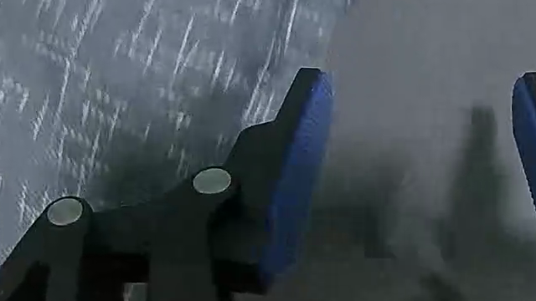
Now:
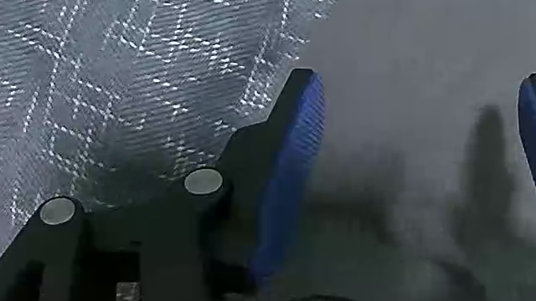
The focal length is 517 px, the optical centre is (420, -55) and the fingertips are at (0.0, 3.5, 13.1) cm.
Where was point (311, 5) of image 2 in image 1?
[315, 25]
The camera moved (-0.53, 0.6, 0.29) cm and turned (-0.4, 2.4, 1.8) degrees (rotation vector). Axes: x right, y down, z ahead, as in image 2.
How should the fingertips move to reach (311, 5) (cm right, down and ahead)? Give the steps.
In image 1: (315, 25)
Lens distortion: small
With the camera's turn undone = (315, 25) rotated by (0.4, -2.4, -1.8) degrees = (295, 26)
Disparity in y = 26 - 5 = 21 px
Pixels from centre = 26 - (-55) = 81 px
Depth = (focal length · move down - pixels from centre · move ahead) / disparity = (517 · 0.6 - 81 · 0.29) / 21 = (310.2 - 23.49) / 21 = 286.71 / 21 = 13.7 cm
Right of the camera = (x - centre x) · depth / focal length = (311 - 420) · 13.7 / 517 = -2.9 cm
Down from the camera = (y - centre y) · depth / focal length = (5 - (-55)) · 13.7 / 517 = 1.6 cm
From the fingertips = (right, down, depth) - fingertips = (-2.9, 1.6, 13.7) - (0.0, 3.5, 13.1) = (-2.9, -1.9, 0.6) cm
Is that point where the fingertips would close? maybe
